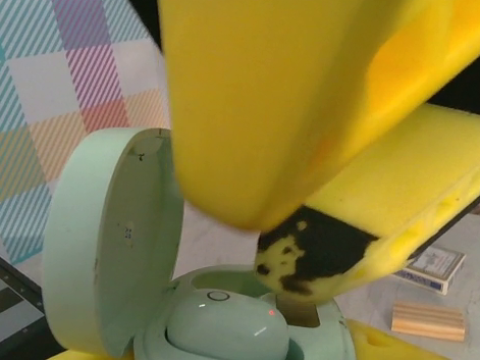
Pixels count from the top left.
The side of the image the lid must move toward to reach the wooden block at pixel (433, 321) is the right.
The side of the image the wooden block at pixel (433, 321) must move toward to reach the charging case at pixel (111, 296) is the left.
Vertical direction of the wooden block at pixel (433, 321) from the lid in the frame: down
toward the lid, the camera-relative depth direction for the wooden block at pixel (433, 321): closer
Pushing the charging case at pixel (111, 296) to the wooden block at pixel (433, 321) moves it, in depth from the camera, farther
